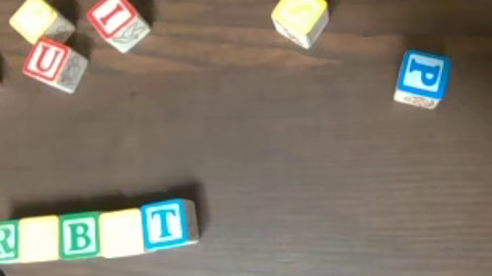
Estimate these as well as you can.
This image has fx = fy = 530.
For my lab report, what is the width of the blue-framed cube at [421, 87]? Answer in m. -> 0.031
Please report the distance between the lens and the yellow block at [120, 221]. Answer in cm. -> 35.6
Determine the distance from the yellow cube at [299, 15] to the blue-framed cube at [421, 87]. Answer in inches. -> 3.9
